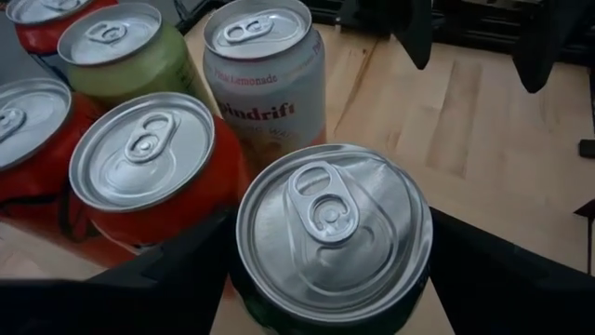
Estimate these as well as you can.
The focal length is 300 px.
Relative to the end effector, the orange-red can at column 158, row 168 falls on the left.
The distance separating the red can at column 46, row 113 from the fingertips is 12.6 cm.
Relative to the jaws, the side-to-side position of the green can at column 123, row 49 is 10.0 cm left.
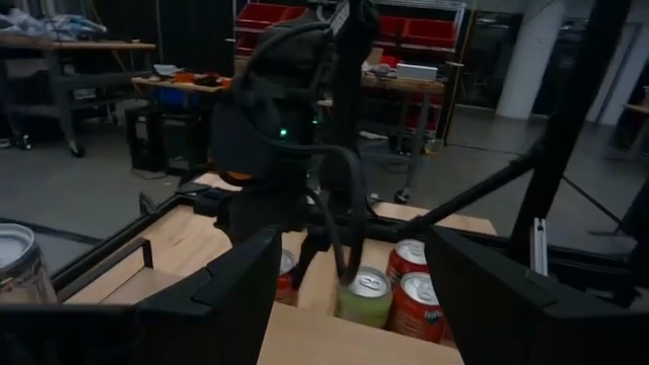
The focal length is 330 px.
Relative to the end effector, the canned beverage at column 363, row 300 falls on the right.
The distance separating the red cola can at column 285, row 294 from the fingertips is 27.8 cm.
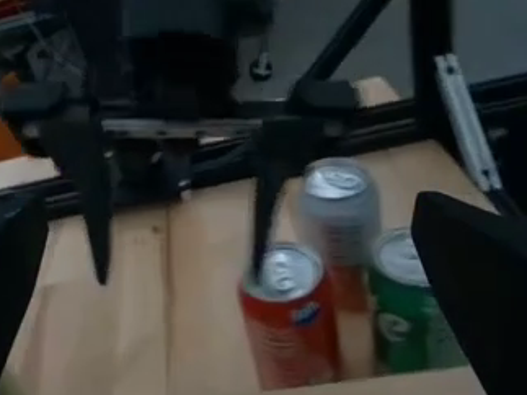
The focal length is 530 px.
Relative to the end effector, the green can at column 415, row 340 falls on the right.
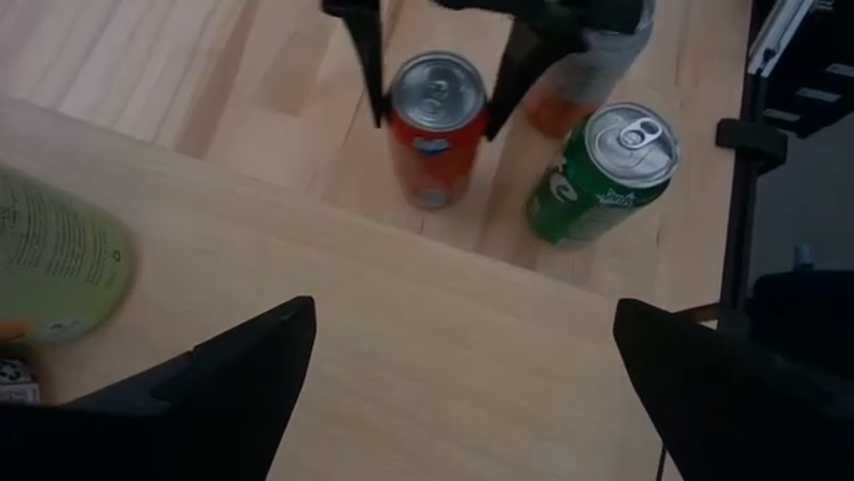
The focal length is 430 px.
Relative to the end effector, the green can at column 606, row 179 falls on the right.
